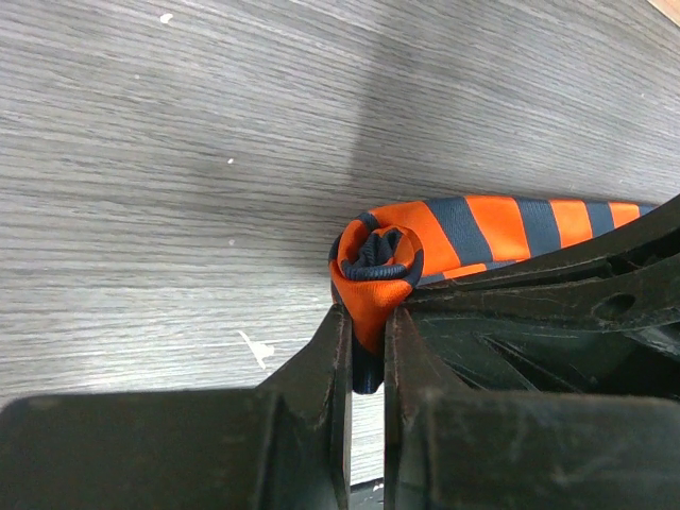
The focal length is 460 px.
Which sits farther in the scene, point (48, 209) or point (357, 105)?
point (357, 105)

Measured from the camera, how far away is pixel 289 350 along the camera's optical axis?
0.676 feet

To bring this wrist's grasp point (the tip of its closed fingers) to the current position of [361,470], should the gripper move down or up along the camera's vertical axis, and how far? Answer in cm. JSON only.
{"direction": "down", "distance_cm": 2.5}

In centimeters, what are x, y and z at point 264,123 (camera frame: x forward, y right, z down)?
(16.0, -2.6, -4.5)

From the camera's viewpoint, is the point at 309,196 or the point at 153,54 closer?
the point at 153,54

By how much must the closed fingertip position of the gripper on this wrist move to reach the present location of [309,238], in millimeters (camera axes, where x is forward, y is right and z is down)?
(37, -21, -25)

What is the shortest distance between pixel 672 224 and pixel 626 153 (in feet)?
0.58

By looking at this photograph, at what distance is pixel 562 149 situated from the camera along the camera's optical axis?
8.99 inches

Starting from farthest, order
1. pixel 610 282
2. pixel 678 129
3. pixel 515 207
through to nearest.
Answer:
pixel 678 129 → pixel 515 207 → pixel 610 282

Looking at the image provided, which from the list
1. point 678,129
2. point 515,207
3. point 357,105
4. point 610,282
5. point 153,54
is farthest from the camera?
point 678,129

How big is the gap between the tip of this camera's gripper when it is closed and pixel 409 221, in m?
0.06

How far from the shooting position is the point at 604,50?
0.21m

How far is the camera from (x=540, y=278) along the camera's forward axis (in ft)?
0.43

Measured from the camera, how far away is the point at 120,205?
151 mm

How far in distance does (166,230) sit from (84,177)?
0.094ft

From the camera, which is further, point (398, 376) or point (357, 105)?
point (357, 105)

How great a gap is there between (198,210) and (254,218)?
20 millimetres

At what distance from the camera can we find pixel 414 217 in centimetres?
19.1

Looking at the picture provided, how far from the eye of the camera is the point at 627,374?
0.11 meters

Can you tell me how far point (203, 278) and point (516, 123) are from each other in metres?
0.15

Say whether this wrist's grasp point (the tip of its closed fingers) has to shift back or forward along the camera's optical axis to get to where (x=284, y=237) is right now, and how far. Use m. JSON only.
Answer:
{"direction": "forward", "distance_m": 0.032}

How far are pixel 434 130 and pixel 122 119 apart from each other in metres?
0.12

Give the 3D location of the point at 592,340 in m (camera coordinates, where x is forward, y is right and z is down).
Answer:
(0.113, 0.065, 0.022)

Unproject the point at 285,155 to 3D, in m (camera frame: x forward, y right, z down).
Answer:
(0.168, -0.019, -0.036)

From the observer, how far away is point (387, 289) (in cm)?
12.9

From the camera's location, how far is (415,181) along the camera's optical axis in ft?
0.65
